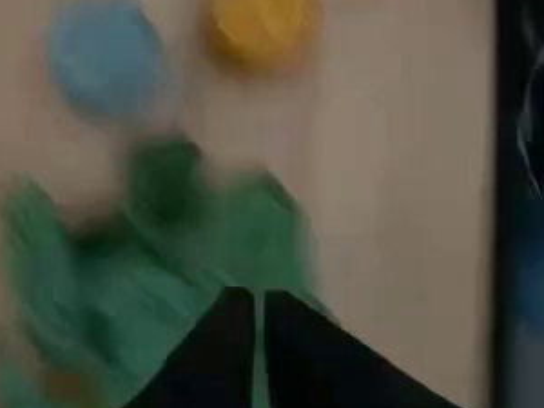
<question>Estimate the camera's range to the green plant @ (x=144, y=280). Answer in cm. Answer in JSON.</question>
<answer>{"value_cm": 33.1}</answer>
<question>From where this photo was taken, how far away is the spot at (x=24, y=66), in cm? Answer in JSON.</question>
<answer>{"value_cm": 31.4}</answer>
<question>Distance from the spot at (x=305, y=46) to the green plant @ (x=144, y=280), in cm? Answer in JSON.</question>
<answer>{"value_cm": 16.8}</answer>
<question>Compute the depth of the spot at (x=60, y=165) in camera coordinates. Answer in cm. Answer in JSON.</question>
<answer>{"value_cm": 31.8}</answer>
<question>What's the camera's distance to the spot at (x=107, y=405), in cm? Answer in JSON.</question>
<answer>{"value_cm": 32.6}</answer>
